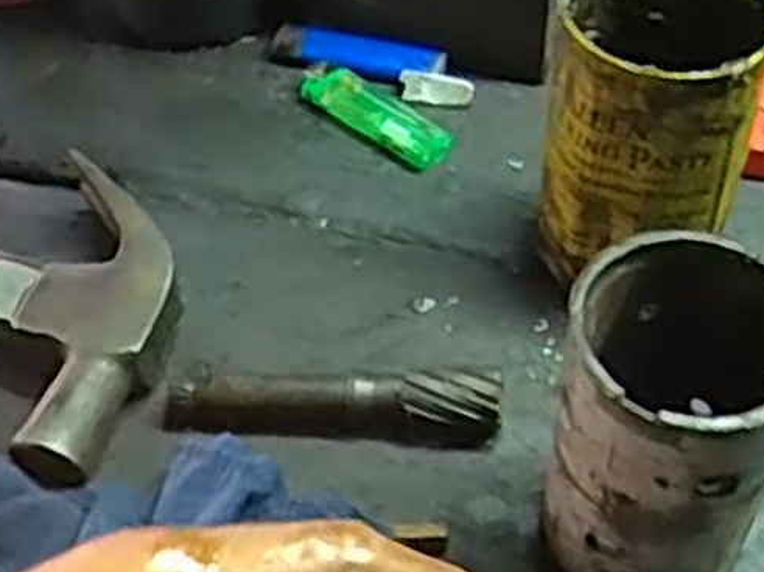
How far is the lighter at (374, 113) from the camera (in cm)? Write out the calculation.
Opposite edges: (305, 73), (444, 158)
True size ~ 7.2 cm
Size in pixels = sqrt((444 - 305)**2 + (158 - 73)**2) = 163 px
Focal length ~ 1180 px
Depth = focal length * true size / size in pixels = 1180 * 7.2 / 163 = 52.1 cm
